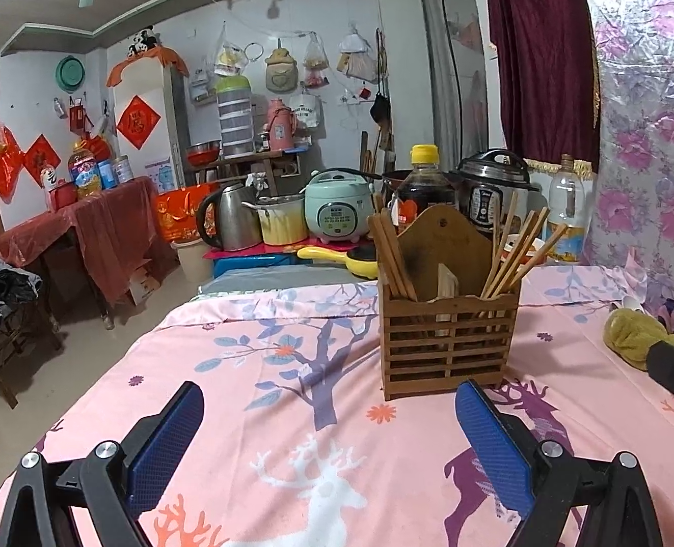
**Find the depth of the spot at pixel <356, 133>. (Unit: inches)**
88.8 in from the camera.

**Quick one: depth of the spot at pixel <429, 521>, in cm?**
Roughly 17.4 cm from the viewpoint.

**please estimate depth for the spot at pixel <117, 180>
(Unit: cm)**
Close to 152.2 cm.

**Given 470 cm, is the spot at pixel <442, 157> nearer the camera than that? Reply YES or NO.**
YES

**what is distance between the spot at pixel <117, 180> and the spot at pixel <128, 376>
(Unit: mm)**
Somewhere around 1719 mm.

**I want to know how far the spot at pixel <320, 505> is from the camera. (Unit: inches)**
The camera is 7.8 in from the spot at pixel <320, 505>.

